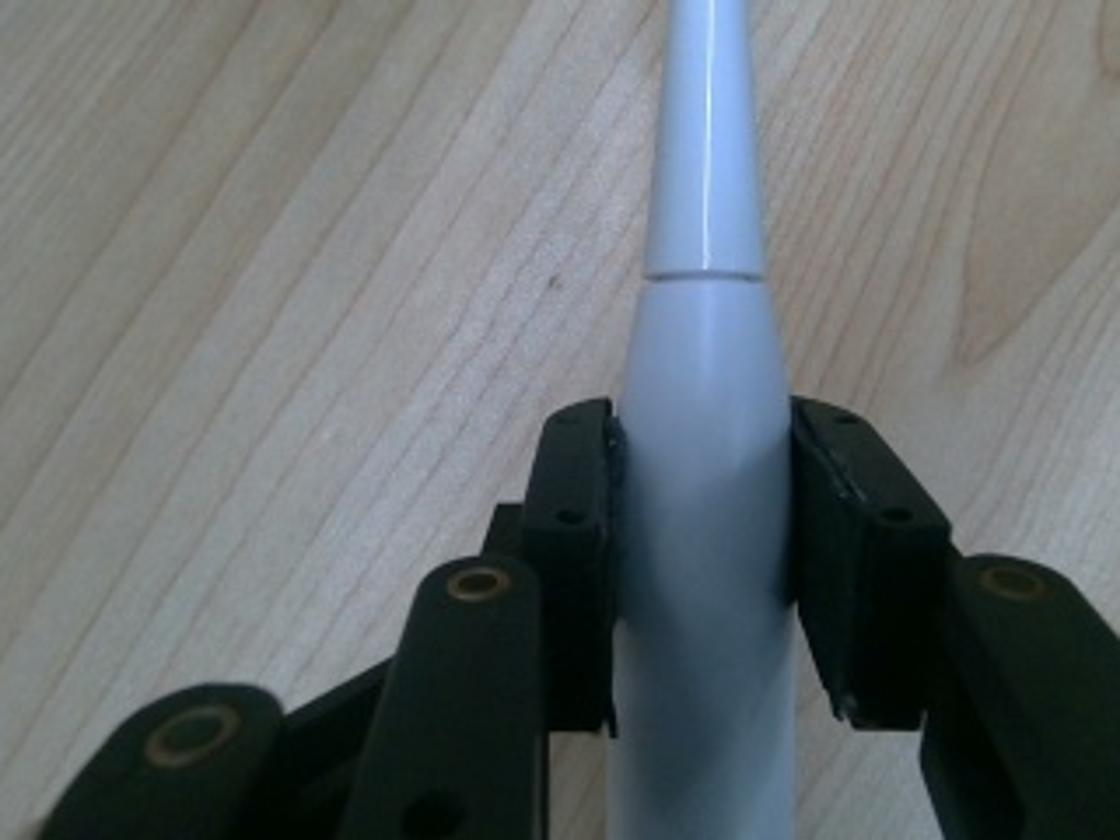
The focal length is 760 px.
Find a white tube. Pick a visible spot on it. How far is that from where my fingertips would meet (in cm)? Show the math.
Where the fingertips would meet: pixel (684, 470), depth ≈ 11.4 cm
White tube: pixel (705, 659), depth ≈ 8.6 cm
Forward = object depth - fingertip depth = 8.6 - 11.4 = -2.8 cm
Right of the fingertips ≈ 0.0 cm
Down from the fingertips ≈ 2.0 cm
Total distance = √(forward² + right² + down²) = √((-2.8)² + 0.0² + 2.0²) = 3.4 cm
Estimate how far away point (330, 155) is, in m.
0.125
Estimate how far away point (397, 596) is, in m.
0.123
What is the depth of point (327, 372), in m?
0.124
